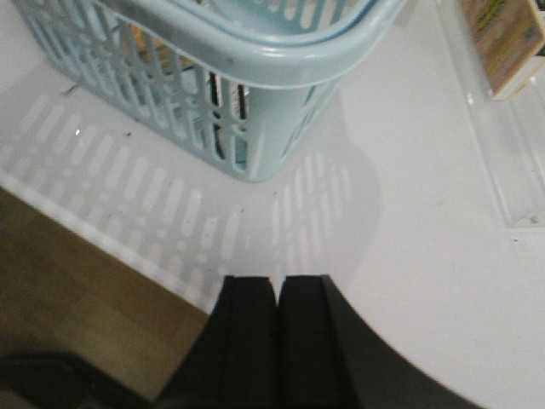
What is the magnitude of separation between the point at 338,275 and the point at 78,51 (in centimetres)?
27.5

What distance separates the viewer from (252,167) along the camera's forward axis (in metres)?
0.335

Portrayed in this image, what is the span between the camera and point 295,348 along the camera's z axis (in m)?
0.085

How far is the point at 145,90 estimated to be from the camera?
12.45 inches

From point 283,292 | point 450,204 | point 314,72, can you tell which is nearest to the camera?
point 283,292

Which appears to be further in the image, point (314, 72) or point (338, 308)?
point (314, 72)

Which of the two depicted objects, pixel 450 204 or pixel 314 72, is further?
pixel 450 204

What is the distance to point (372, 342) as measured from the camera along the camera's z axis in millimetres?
83

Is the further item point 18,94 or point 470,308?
point 18,94

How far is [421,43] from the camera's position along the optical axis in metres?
0.469

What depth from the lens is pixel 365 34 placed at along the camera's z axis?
20.5 cm

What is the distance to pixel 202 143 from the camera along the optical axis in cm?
35.1

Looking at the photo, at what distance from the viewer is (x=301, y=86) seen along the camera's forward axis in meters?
0.205

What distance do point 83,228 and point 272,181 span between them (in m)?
0.162

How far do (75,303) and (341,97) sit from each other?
2.927 feet

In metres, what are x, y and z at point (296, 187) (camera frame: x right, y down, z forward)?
(0.024, -0.007, 0.375)

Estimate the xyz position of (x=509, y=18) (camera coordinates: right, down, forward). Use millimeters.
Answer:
(230, -169, 405)

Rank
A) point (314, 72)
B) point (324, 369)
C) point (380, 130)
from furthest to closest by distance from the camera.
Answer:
1. point (380, 130)
2. point (314, 72)
3. point (324, 369)

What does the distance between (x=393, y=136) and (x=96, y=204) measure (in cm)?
27.9

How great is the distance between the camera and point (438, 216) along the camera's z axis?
1.232 ft

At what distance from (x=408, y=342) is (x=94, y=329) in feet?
2.911

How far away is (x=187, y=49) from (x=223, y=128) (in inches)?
3.82

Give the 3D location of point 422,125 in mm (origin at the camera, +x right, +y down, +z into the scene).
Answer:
(152, -68, 419)
